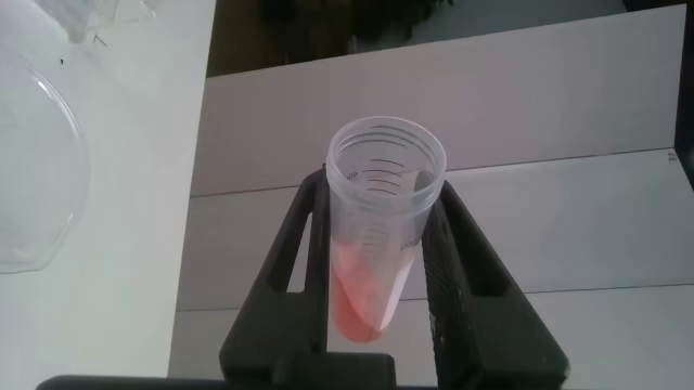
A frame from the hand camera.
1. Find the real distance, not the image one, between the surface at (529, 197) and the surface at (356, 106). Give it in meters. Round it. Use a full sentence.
In the real scene, the surface at (529, 197) and the surface at (356, 106) are separated by 0.61 m, point to point.
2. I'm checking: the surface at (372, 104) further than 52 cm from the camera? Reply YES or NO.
YES
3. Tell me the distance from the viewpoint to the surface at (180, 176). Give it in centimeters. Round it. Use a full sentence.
From where the picture was taken, the surface at (180, 176) is about 37 cm away.
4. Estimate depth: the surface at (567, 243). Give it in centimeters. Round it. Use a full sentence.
The camera sees the surface at (567, 243) at a depth of 101 cm.
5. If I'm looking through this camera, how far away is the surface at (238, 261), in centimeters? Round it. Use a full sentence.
Relative to the camera, the surface at (238, 261) sits at a depth of 113 cm.
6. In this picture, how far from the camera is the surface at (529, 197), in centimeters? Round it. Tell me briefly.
The surface at (529, 197) is at a depth of 108 cm.
